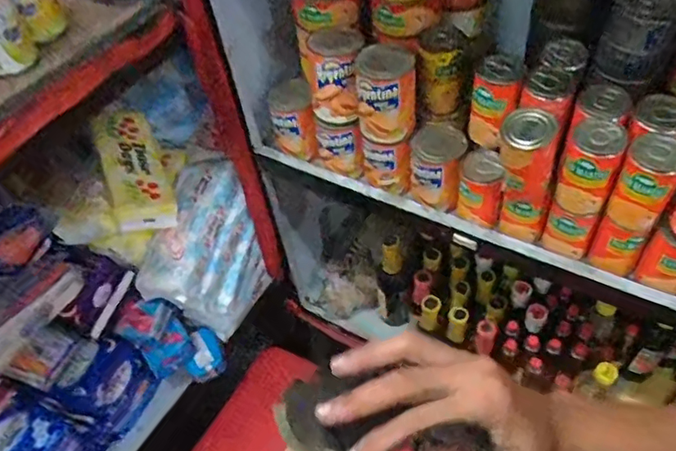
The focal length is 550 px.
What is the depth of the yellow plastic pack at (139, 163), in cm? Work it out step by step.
Edge pixels: (118, 109), (152, 230)
Physical size ≈ 18.4 cm
Size in the image = √((152 - 118)² + (230 - 109)²) = 126 px
Depth = focal length × physical size / size in the image = 550 × 18.4 / 126 = 80.3 cm
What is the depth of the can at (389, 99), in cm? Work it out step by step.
Edge pixels: (384, 43), (384, 143)
Physical size ≈ 11.4 cm
Size in the image = 143 - 43 = 100 px
Depth = focal length × physical size / size in the image = 550 × 11.4 / 100 = 62.7 cm
